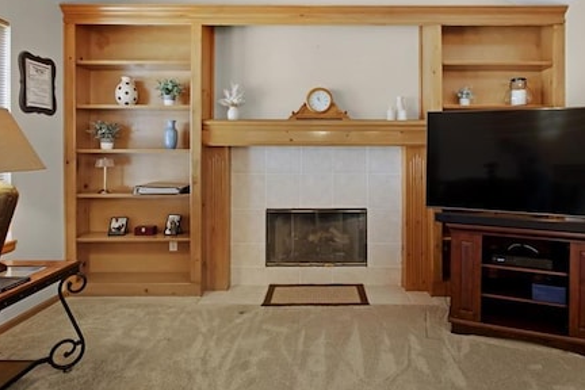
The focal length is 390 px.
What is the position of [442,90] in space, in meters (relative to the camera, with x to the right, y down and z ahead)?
(1.23, -0.86, 3.04)

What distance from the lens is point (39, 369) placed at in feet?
7.51

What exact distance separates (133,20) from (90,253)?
1.98 meters

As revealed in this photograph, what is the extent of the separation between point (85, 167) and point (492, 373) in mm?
3345

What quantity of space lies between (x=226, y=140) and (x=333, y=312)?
1562 millimetres

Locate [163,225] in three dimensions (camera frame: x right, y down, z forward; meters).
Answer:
(-1.11, 0.25, 3.50)

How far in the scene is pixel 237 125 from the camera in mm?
3129

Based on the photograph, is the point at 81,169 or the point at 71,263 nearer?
the point at 71,263

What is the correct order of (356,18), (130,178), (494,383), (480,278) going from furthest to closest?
(130,178), (356,18), (480,278), (494,383)

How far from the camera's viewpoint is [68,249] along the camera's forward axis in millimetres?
3316

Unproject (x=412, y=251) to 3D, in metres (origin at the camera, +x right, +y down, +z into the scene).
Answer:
(1.01, 0.46, 3.23)

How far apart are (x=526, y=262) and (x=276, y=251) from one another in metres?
1.95

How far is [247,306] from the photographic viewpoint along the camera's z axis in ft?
10.0

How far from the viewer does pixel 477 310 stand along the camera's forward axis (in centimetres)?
247

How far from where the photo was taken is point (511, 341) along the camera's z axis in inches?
94.2

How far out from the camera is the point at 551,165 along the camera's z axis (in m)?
2.29

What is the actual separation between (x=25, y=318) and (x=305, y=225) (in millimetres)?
2117

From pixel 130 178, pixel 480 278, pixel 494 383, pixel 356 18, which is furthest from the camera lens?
pixel 130 178

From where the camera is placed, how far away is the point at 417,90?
319cm

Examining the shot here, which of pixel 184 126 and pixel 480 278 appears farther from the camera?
pixel 184 126

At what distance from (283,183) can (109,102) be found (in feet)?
5.51

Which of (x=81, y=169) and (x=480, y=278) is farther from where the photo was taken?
(x=81, y=169)

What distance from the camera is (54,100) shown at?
3116 millimetres
